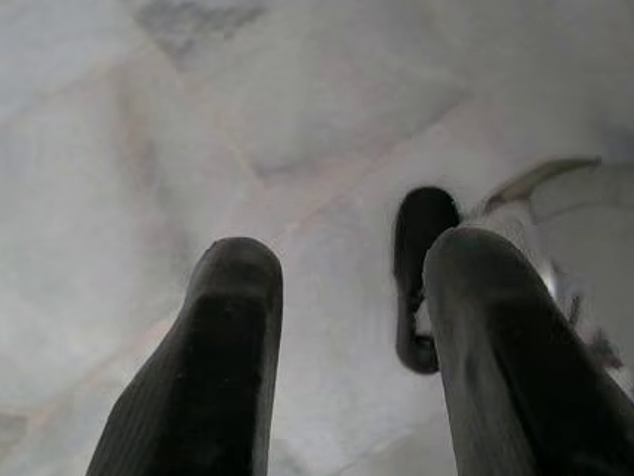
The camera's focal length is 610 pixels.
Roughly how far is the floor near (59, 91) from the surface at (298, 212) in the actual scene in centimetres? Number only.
28.7
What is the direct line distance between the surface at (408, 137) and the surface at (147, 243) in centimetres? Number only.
30.1
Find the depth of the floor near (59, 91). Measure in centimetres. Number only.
63.9
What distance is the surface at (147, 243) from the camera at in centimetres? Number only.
64.7
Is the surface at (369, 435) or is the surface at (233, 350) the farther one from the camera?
surface at (369, 435)
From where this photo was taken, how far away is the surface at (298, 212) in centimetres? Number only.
64.4
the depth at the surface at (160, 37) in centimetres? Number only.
63.5
